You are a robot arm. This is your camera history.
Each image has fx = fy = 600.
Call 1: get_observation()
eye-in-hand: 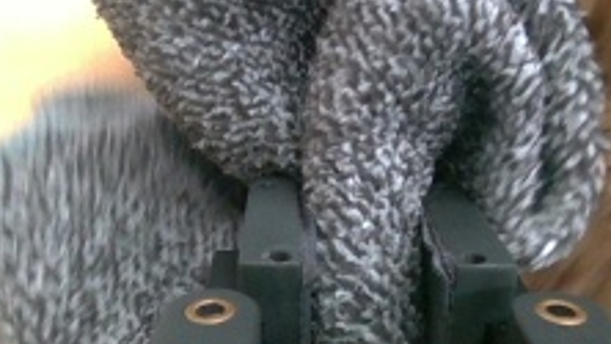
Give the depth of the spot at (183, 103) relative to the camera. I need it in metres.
0.105 meters
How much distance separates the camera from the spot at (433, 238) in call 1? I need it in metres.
0.089 meters
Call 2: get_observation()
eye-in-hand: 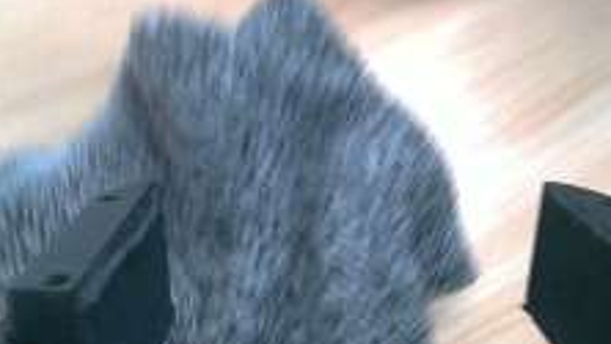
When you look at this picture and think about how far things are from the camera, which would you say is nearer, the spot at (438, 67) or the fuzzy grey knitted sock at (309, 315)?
The fuzzy grey knitted sock at (309, 315)
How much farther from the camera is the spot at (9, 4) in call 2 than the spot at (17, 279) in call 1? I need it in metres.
0.075 meters
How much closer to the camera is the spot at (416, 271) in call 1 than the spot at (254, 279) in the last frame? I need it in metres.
0.055 meters
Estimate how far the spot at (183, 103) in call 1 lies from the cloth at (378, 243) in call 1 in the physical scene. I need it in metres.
0.042 meters
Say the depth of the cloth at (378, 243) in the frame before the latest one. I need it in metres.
0.090 meters
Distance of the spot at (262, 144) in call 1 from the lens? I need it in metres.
0.103 meters
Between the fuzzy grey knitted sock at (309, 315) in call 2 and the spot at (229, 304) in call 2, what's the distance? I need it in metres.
0.020 meters
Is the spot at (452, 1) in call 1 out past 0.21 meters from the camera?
Nope
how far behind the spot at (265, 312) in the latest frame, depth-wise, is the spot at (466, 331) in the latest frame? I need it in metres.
0.026 meters
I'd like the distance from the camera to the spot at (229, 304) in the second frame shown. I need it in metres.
0.144 meters
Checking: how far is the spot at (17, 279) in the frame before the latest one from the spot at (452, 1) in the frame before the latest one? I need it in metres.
0.088 meters
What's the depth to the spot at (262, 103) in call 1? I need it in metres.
0.103 meters
